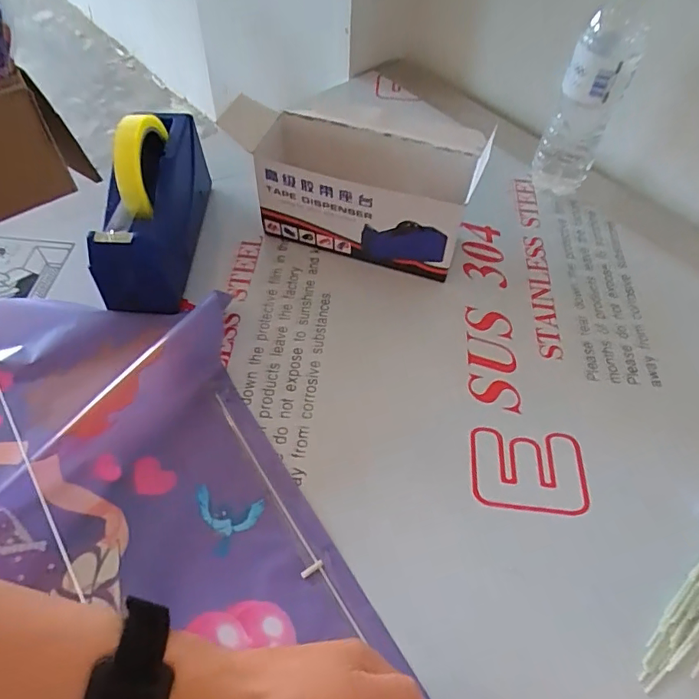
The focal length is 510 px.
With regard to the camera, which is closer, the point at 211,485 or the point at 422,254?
the point at 211,485

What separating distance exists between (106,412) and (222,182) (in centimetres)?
34.3

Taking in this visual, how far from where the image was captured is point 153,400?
16.78 inches

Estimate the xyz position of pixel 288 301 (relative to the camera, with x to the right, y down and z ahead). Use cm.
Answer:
(-6.3, -5.0, 52.4)

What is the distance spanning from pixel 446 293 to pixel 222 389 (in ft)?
0.797

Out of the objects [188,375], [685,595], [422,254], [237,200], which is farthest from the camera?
[237,200]

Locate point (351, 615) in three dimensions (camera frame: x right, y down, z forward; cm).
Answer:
(0.1, 18.8, 36.4)

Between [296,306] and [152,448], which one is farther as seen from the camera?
[296,306]

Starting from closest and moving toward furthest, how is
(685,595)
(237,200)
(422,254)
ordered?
(685,595) → (422,254) → (237,200)

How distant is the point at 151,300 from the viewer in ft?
1.578

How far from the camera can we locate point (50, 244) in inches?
22.23

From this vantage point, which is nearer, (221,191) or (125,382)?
(125,382)

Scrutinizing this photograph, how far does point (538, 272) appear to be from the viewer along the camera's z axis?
545 millimetres

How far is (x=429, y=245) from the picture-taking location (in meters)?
0.496

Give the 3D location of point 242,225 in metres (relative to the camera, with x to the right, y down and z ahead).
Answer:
(-0.134, -0.156, 0.636)

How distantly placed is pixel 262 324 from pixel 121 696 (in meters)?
0.332

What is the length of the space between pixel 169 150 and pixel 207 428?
0.283m

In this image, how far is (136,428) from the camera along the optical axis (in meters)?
0.416

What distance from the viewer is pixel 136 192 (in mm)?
471

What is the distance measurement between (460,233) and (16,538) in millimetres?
487

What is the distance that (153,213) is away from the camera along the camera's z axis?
0.495 meters

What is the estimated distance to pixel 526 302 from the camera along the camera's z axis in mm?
523

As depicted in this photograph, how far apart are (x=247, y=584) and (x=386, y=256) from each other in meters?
0.328
